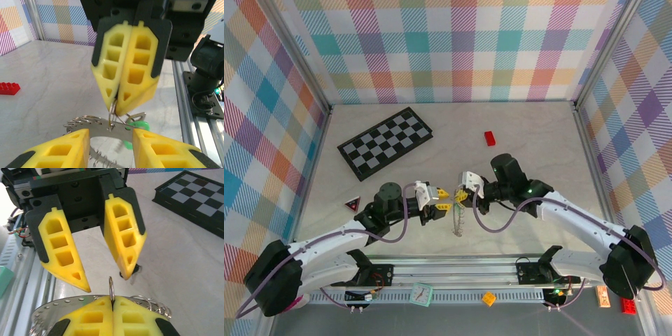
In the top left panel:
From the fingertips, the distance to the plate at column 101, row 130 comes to 1.6 centimetres.
